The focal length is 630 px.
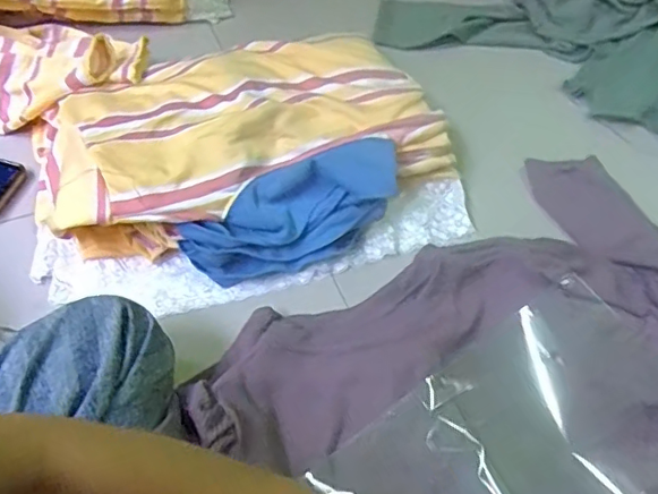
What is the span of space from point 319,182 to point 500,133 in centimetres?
26.8

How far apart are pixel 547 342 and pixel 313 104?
1.083 ft

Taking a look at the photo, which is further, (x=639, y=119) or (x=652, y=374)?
(x=639, y=119)

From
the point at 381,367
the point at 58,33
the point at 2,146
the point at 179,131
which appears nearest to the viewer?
the point at 381,367

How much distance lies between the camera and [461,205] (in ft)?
2.341

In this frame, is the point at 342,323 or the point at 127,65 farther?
the point at 127,65

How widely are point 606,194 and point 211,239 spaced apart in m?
0.457

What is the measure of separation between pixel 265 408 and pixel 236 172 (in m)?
0.227

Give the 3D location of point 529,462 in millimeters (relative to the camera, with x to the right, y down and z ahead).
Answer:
(164, 177, 544)

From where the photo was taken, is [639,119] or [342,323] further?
[639,119]

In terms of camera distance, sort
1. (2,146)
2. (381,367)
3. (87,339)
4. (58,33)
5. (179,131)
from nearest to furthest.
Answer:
(87,339) < (381,367) < (179,131) < (2,146) < (58,33)

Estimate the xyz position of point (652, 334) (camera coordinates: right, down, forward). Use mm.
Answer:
(295, 79, 608)

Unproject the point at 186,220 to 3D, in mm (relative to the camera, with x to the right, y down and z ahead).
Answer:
(-136, -26, 586)

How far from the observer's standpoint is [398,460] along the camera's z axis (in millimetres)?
529

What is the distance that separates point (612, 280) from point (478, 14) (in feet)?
1.533

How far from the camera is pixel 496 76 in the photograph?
2.749 ft

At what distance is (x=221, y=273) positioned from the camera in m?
0.623

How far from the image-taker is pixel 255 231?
0.610 metres

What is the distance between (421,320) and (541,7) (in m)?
0.566

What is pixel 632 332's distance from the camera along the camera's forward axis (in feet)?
1.985

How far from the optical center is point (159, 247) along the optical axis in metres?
0.616

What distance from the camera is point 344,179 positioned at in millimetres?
635

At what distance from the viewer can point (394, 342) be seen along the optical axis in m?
0.581
